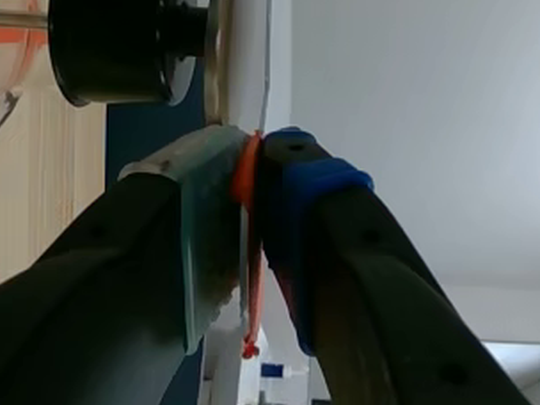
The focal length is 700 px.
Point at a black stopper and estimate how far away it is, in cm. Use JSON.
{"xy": [118, 22], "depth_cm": 14.9}
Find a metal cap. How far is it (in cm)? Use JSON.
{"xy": [226, 32], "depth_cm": 15.1}
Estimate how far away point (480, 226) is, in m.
2.35
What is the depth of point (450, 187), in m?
2.12
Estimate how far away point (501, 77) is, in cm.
163.4
